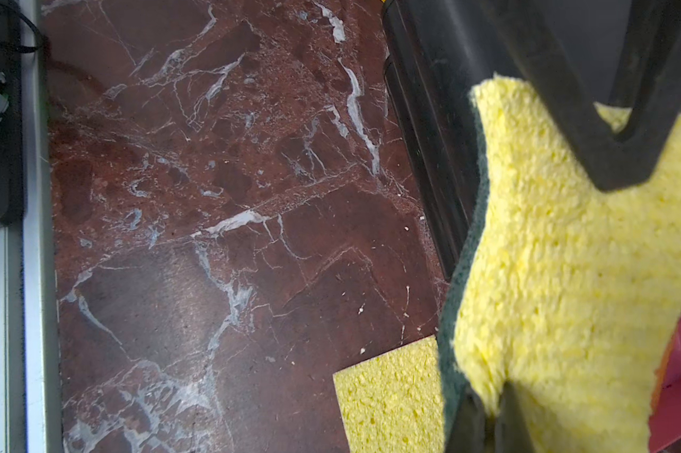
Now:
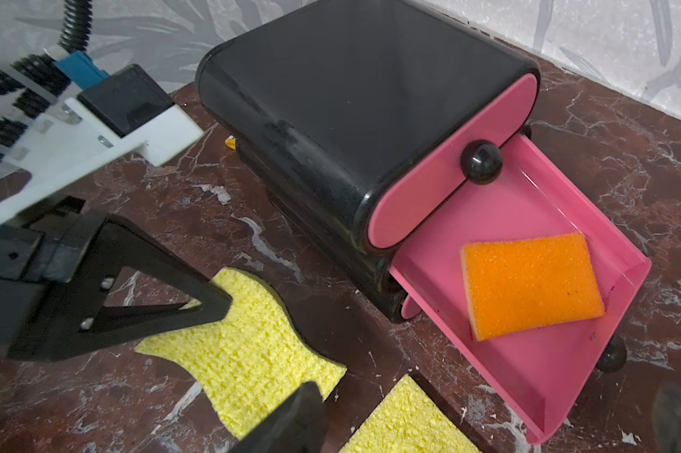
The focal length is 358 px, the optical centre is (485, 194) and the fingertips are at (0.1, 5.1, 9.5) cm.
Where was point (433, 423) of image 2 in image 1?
[437, 399]
